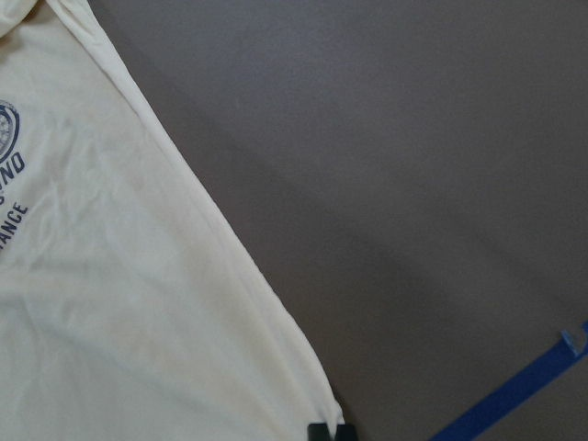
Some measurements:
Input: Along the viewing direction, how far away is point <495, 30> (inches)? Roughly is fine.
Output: 9
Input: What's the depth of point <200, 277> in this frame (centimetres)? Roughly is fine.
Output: 23
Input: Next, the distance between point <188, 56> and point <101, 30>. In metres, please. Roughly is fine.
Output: 0.07
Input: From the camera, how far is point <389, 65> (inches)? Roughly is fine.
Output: 9
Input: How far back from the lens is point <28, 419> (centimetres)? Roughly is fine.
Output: 24
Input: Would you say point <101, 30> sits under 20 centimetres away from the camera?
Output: No
